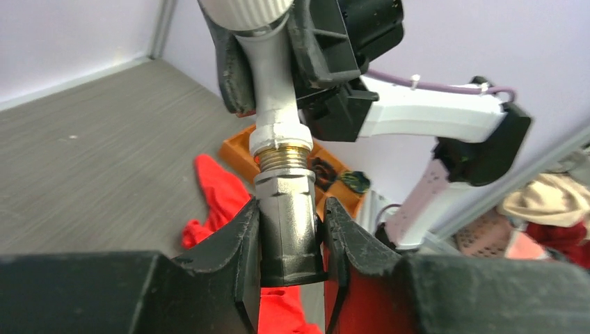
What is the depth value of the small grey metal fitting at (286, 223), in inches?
4.4 in
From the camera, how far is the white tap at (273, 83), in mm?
134 mm
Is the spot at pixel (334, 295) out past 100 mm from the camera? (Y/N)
N
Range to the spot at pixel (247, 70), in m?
0.131 m
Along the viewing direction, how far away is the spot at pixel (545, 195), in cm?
78.4 cm
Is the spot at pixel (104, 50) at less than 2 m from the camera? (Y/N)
Y
